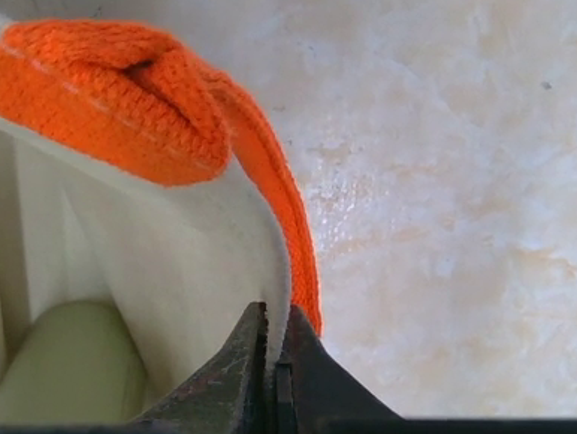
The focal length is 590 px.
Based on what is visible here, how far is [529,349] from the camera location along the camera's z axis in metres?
0.384

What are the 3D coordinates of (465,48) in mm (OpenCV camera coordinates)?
(98, -93, 326)

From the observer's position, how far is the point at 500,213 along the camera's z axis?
355 millimetres

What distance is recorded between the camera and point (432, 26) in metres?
0.320

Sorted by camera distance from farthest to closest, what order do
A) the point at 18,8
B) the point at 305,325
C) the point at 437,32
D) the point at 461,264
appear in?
the point at 461,264 → the point at 437,32 → the point at 18,8 → the point at 305,325

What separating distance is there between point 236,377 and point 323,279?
10.02 inches

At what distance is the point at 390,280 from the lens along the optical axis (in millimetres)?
355

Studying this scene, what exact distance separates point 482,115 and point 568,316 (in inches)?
5.92

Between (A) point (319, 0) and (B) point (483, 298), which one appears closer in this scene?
(A) point (319, 0)

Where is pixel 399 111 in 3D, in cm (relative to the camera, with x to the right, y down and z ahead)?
(6.2, -5.9, 32.9)

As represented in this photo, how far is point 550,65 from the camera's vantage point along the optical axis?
1.102ft

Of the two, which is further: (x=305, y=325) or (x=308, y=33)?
(x=308, y=33)

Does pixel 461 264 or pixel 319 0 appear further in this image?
pixel 461 264

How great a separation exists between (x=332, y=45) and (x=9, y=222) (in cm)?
19.5

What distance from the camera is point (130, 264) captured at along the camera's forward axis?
283 mm

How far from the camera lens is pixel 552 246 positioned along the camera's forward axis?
366mm

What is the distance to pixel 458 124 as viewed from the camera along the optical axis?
336 mm

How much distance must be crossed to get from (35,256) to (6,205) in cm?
3.1

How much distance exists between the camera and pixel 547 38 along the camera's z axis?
331 mm

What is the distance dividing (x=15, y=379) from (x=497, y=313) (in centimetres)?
28.2

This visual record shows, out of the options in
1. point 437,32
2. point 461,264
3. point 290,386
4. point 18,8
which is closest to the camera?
point 290,386

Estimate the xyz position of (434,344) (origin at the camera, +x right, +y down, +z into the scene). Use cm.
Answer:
(9.3, 8.2, 37.1)

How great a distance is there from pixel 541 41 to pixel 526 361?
0.668 ft
